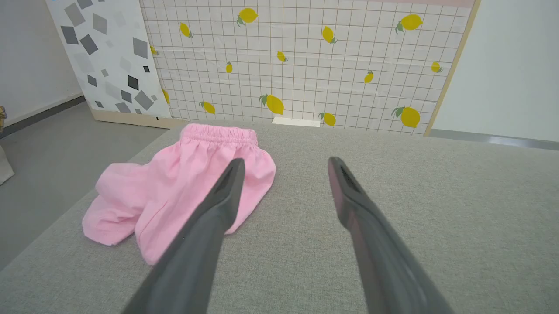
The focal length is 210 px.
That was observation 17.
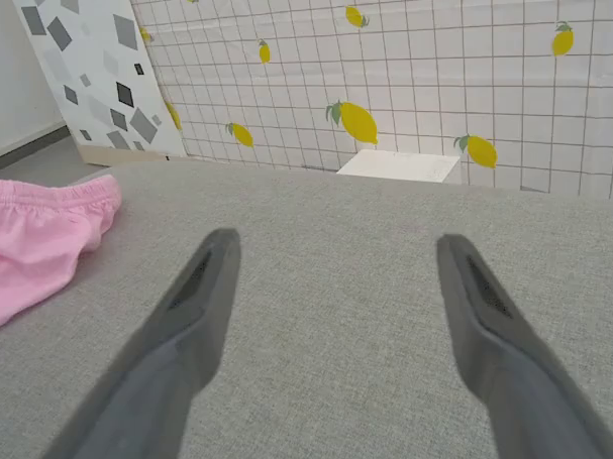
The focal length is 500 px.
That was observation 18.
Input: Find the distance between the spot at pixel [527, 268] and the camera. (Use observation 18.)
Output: 30.7 centimetres
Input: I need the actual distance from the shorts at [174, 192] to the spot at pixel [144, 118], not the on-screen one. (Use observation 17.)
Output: 119.1 centimetres
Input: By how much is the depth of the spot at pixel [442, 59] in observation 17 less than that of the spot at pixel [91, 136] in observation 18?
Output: 86.0 centimetres
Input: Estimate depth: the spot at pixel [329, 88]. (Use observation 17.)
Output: 89.1 centimetres
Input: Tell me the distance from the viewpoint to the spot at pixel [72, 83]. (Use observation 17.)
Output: 145.1 centimetres
